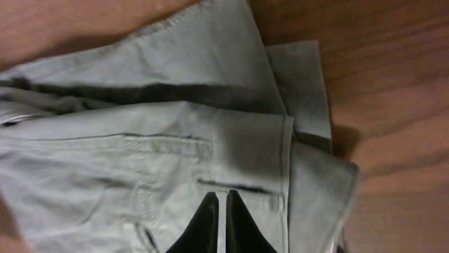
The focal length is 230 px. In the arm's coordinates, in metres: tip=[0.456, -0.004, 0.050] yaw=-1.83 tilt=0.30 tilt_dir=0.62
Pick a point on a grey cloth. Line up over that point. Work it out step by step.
Grey cloth: pixel (144, 154)
Going straight down, the gripper lands at: (239, 166)
Error right in the image ≈ -0.070 m
Error up in the image ≈ -0.003 m
Image right, in the arm's axes = (cos(yaw), sin(yaw)) = (cos(-1.83), sin(-1.83)) = (-0.256, -0.967)
Image up, in the arm's axes = (-sin(yaw), cos(yaw)) = (0.967, -0.256)
Move = error right × image right + error up × image up = -0.070 × (-0.256, -0.967) + (-0.003) × (0.967, -0.256) = (0.015, 0.068) m
New position = tip + move = (0.456, -0.004) + (0.015, 0.068) = (0.471, 0.064) m
Length of the move = √(0.015² + 0.068²) = 0.070 m
Lined up already (within 0.02 m)? 0.070 ≥ 0.02, so no
